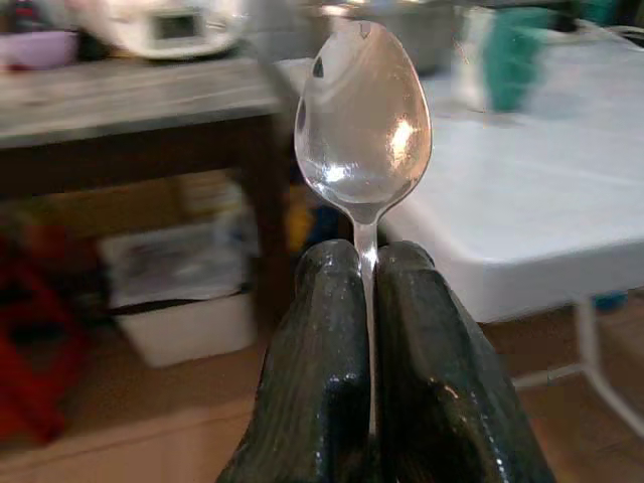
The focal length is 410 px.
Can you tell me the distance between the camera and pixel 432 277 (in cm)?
7.6

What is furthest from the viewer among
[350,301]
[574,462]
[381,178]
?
[574,462]

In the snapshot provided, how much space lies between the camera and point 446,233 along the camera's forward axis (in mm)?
275

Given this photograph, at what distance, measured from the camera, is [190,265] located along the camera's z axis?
100.8 cm

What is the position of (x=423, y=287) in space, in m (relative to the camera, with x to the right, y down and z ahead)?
(0.017, 0.009, 0.072)

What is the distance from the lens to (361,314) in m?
0.069

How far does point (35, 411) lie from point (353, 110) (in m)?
1.092

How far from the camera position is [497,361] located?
0.208ft

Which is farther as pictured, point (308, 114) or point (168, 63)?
point (168, 63)

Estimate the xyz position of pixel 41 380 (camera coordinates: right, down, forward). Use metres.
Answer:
(-0.630, 0.329, 0.902)

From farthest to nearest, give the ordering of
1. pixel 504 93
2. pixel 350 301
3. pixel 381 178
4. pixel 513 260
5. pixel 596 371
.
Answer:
pixel 596 371, pixel 504 93, pixel 513 260, pixel 381 178, pixel 350 301

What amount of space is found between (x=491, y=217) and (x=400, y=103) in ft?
0.646

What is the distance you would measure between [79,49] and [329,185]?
3.520ft

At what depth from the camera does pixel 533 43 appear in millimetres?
378

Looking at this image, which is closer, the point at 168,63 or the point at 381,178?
the point at 381,178

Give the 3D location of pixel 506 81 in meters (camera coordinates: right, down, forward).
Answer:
(0.174, -0.145, 0.389)

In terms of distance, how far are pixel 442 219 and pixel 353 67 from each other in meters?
0.187

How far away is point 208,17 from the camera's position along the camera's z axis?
857 mm

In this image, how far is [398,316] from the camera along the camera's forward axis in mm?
68

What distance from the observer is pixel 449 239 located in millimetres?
268

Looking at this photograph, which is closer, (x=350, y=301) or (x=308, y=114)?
(x=350, y=301)

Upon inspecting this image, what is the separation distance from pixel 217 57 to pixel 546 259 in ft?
2.750
